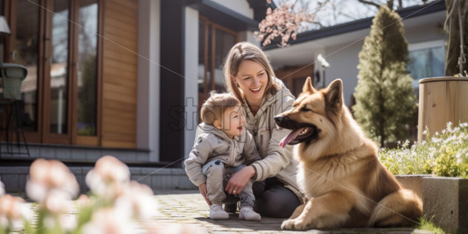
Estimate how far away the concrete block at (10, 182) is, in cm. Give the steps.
Endpoints: (0, 180), (21, 180)
Actual size ~ 26.6 cm
Size in the image = 21 - 0 = 21 px
Focal length ~ 430 px
Distance from the camera = focal length * actual size / size in the image = 430 * 26.6 / 21 = 544.7 cm
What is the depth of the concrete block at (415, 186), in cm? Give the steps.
Endpoints: (394, 176), (432, 176)
Actual size ~ 30.4 cm
Size in the image = 432 - 394 = 38 px
Distance from the camera = focal length * actual size / size in the image = 430 * 30.4 / 38 = 344.0 cm
